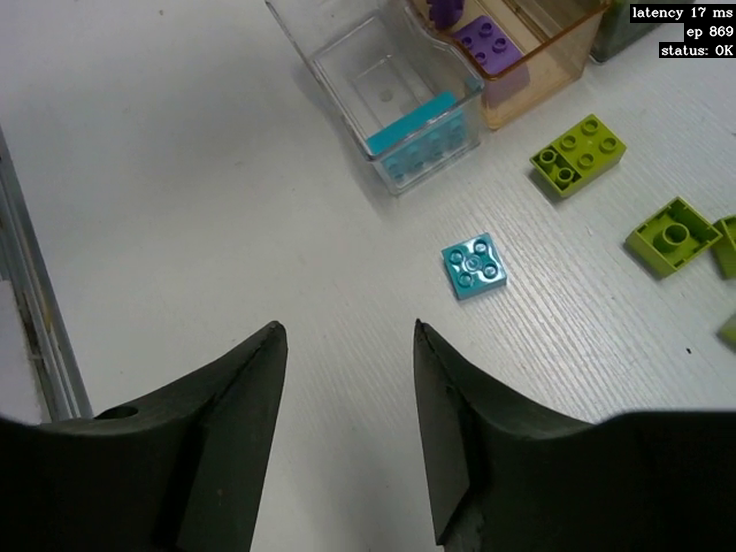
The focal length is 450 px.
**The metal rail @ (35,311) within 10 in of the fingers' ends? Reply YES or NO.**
NO

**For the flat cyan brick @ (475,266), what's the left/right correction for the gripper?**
Around 2.8 in right.

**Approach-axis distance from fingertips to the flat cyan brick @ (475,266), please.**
About 4.1 in, forward only.

